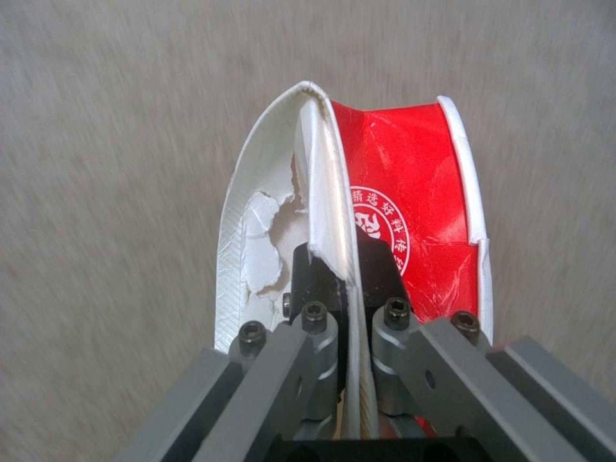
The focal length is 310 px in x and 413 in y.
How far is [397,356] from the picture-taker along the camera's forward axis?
9.1cm

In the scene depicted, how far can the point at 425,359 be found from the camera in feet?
0.259

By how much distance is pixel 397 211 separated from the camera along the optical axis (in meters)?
0.148

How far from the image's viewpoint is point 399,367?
3.59 inches

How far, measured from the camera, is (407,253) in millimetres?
143

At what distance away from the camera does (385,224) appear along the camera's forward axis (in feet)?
0.480

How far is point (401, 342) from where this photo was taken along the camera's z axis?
0.091 meters

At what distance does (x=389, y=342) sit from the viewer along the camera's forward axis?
92 millimetres

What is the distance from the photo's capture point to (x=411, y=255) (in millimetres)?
143
